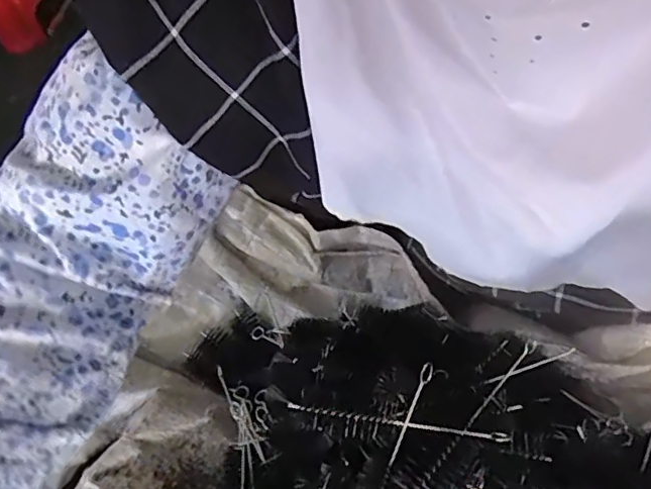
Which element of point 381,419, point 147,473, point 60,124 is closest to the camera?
point 60,124

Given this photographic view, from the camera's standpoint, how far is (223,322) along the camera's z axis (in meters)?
0.503

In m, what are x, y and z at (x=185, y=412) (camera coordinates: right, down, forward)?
(-0.110, 0.133, 0.457)

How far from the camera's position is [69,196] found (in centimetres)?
25.1

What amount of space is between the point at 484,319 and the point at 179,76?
0.795ft

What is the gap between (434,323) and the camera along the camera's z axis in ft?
1.132

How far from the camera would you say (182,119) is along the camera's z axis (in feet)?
0.805

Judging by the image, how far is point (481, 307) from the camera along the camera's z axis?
380mm

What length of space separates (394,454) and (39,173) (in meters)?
0.217

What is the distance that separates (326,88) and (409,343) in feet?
0.578

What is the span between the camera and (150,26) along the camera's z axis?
0.748 feet

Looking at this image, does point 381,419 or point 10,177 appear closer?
point 10,177

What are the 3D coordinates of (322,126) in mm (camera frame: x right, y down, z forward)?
(-1, -49, 241)

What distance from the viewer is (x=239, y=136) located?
263 millimetres

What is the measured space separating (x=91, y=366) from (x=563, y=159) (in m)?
0.238

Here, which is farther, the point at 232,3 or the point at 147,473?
the point at 147,473

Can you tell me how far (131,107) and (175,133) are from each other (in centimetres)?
2.0

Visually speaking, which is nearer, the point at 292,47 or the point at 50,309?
the point at 292,47

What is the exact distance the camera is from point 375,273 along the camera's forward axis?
0.458m

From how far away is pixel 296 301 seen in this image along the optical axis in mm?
501

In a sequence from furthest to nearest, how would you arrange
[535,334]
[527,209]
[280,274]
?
1. [280,274]
2. [535,334]
3. [527,209]

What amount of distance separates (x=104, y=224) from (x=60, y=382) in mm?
80

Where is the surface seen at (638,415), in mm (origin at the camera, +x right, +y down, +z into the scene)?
(212, 116, 379)
